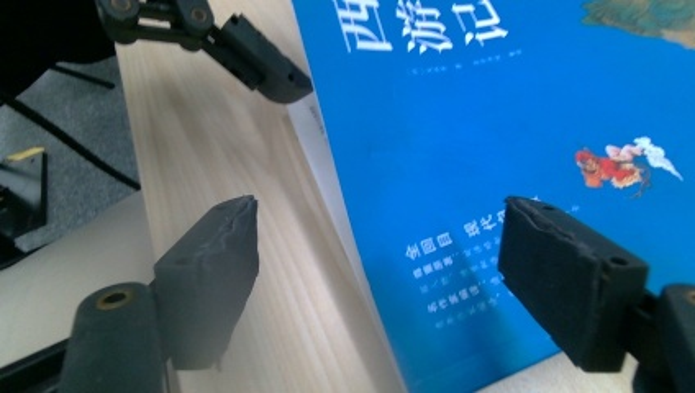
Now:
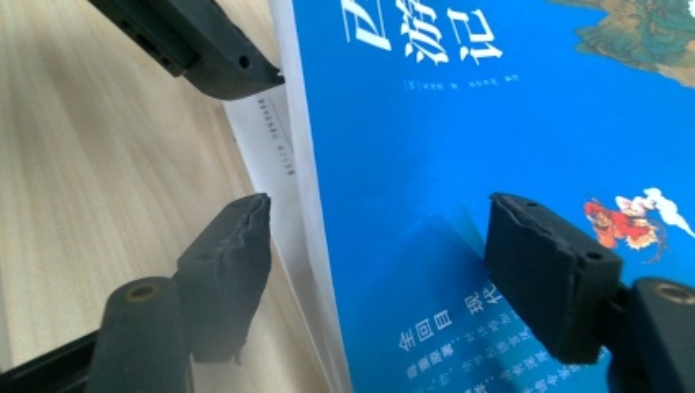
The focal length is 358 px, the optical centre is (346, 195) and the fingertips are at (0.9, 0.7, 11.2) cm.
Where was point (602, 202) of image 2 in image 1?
[592, 150]
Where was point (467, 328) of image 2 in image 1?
[465, 246]
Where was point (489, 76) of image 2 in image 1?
[493, 53]
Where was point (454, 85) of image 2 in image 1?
[458, 66]
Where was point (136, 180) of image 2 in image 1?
[229, 171]
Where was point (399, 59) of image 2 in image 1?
[402, 56]
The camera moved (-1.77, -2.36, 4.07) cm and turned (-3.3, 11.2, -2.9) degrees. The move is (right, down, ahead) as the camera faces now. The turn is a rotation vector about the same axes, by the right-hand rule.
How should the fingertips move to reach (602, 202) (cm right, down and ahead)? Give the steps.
In image 1: (592, 150)
Lens distortion: small
Corrected for the turn = (592, 150) rotated by (3.3, -11.2, 2.9) degrees = (504, 144)
Parallax in x = 504 - 602 = -98 px
Pixels from centre = 504 - 346 = 158 px
Depth = (focal length × move right - pixels from centre × move ahead) / parallax = (358 × (-1.77) - 158 × 4.07) / (-98) = (-633.66 - 643.06) / (-98) = -1276.72 / (-98) = 13.0 cm
Right of the camera = (x - centre x) × depth / focal length = (602 - 346) × 13.0 / 358 = 9.3 cm
Down from the camera = (y - centre y) × depth / focal length = (202 - 195) × 13.0 / 358 = 0.3 cm
Offset = (right, down, depth) - fingertips = (9.3, 0.3, 13.0) - (0.9, 0.7, 11.2) = (8.4, -0.4, 1.8) cm
Is that point where the fingertips would close? no
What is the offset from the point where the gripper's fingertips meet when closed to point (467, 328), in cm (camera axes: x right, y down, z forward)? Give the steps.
In image 1: (465, 246)
Lens distortion: small
Corrected for the turn = (465, 246) rotated by (3.3, -11.2, 2.9) degrees = (389, 227)
Parallax in y = 227 - 328 = -101 px
Pixels from centre = 227 - 195 = 32 px
Depth = (focal length × move down - pixels from centre × move ahead) / parallax = (358 × (-2.36) - 32 × 4.07) / (-101) = (-844.88 - 130.24) / (-101) = -975.12 / (-101) = 9.7 cm
Right of the camera = (x - centre x) × depth / focal length = (467 - 346) × 9.7 / 358 = 3.3 cm
Down from the camera = (y - centre y) × depth / focal length = (328 - 195) × 9.7 / 358 = 3.6 cm
Offset = (right, down, depth) - fingertips = (3.3, 3.6, 9.7) - (0.9, 0.7, 11.2) = (2.4, 2.9, -1.5) cm
Is that point where the fingertips would close? no
